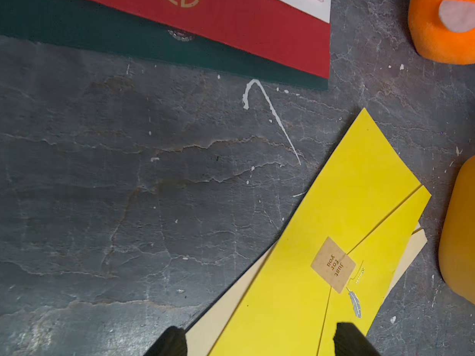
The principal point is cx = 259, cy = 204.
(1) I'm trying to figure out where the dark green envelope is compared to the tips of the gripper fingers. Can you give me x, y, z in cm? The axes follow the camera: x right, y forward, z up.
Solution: [-12.3, 3.0, 13.7]
